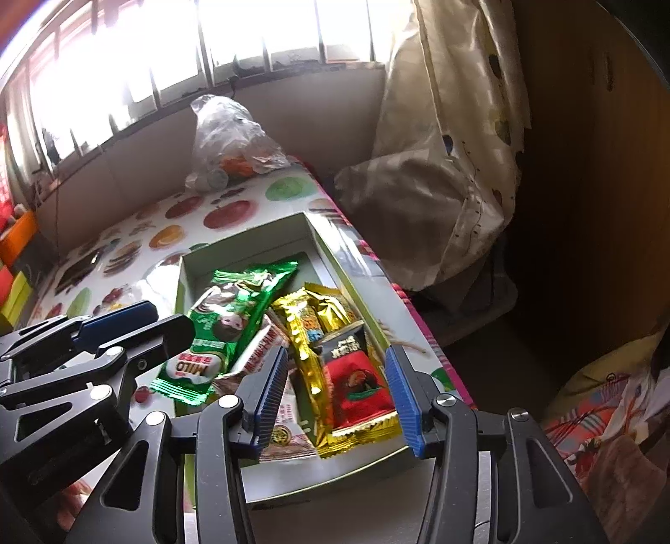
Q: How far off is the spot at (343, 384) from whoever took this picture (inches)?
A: 5.3 in.
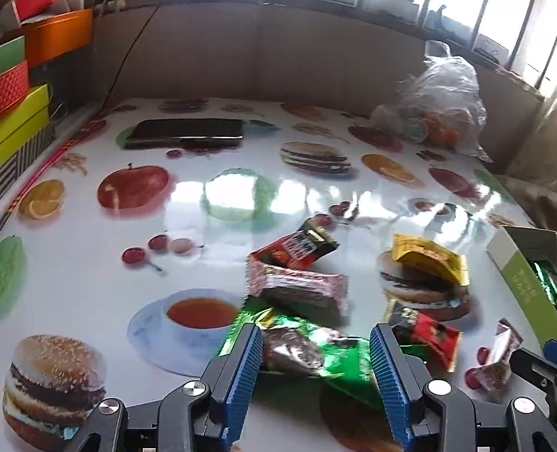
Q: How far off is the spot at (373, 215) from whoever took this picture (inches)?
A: 11.8 in.
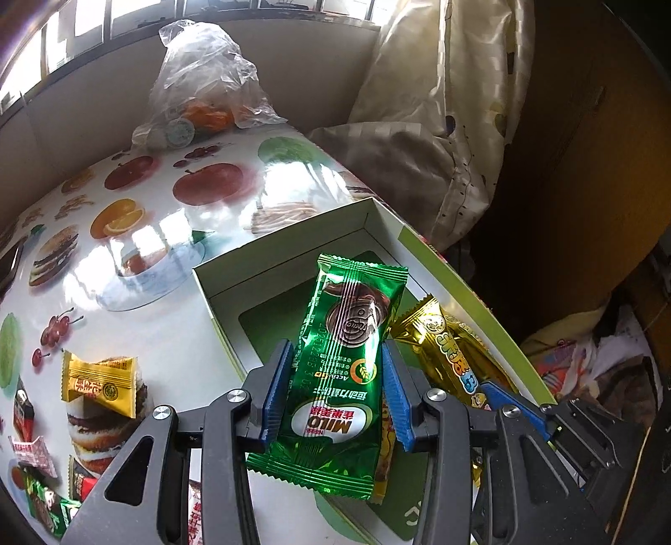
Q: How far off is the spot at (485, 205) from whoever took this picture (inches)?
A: 18.1 in.
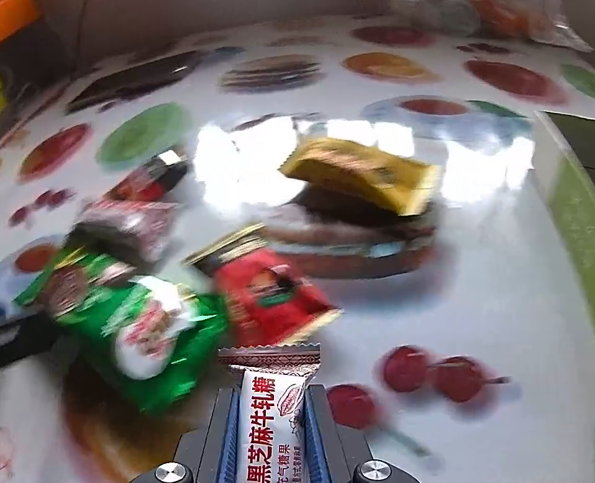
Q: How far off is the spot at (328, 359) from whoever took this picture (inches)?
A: 5.3 in.
